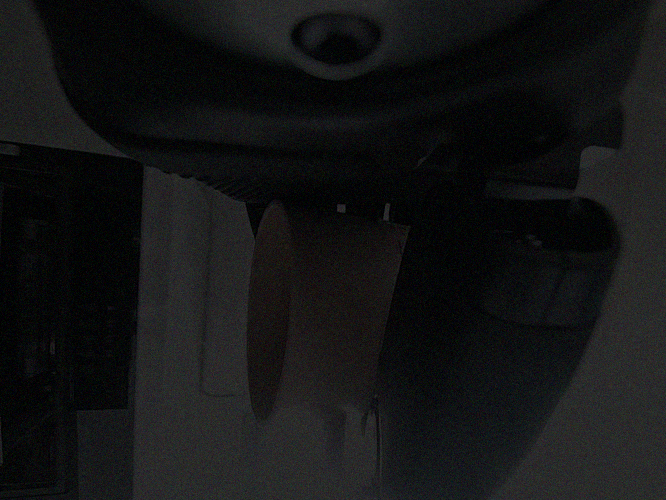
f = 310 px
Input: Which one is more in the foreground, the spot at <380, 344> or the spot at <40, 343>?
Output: the spot at <380, 344>
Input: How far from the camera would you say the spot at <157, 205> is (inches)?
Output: 17.5 in
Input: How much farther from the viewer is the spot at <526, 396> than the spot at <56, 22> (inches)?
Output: 1.1 in
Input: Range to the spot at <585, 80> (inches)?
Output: 1.8 in
